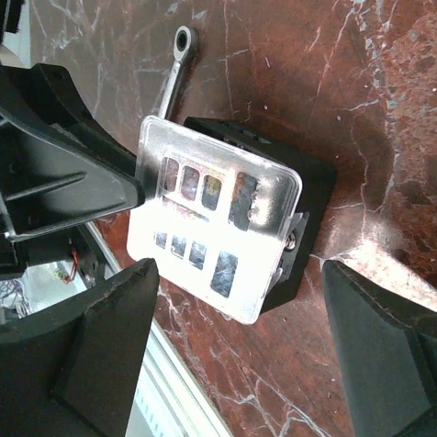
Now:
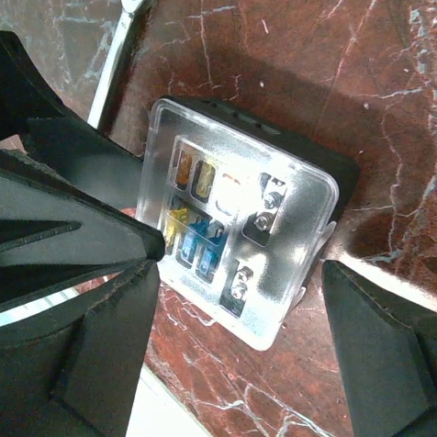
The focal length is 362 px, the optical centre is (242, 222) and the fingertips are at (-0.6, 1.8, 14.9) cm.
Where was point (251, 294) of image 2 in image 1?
[236, 276]
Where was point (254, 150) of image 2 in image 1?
[231, 153]
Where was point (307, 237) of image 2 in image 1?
[278, 223]
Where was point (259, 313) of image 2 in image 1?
[243, 292]
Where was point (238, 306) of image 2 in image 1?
[226, 288]
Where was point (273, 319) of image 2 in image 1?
[255, 296]
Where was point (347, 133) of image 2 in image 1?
[326, 142]
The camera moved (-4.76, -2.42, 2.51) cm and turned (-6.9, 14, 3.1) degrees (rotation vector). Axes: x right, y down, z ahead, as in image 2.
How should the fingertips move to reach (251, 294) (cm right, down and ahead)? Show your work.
In image 1: (236, 276)
Lens distortion: small
Without the rotation = (236, 276) rotated by (6.9, -14, -3.1) degrees = (148, 236)
Disparity in x = 148 - 251 = -103 px
Pixels from centre = 148 - 242 = -94 px
Depth = (focal length * move right - pixels from centre * move ahead) / disparity = (362 * (-4.76) - (-94) * 2.51) / (-103) = (-1723.12 - (-235.94)) / (-103) = -1487.18 / (-103) = 14.4 cm
Right of the camera = (x - centre x) * depth / focal length = (251 - 242) * 14.4 / 362 = 0.4 cm
Down from the camera = (y - centre y) * depth / focal length = (294 - 222) * 14.4 / 362 = 2.9 cm
Offset = (right, down, depth) - fingertips = (0.4, 2.9, 14.4) - (-0.6, 1.8, 14.9) = (1.0, 1.1, -0.5) cm
Between the fingers? yes
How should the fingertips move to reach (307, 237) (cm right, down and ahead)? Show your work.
In image 1: (278, 223)
Lens distortion: small
Without the rotation = (278, 223) rotated by (6.9, -14, -3.1) degrees = (188, 179)
Disparity in x = 188 - 307 = -119 px
Pixels from centre = 188 - 242 = -54 px
Depth = (focal length * move right - pixels from centre * move ahead) / disparity = (362 * (-4.76) - (-54) * 2.51) / (-119) = (-1723.12 - (-135.54)) / (-119) = -1587.58 / (-119) = 13.3 cm
Right of the camera = (x - centre x) * depth / focal length = (307 - 242) * 13.3 / 362 = 2.4 cm
Down from the camera = (y - centre y) * depth / focal length = (237 - 222) * 13.3 / 362 = 0.6 cm
Offset = (right, down, depth) - fingertips = (2.4, 0.6, 13.3) - (-0.6, 1.8, 14.9) = (3.0, -1.2, -1.6) cm
Between the fingers? no
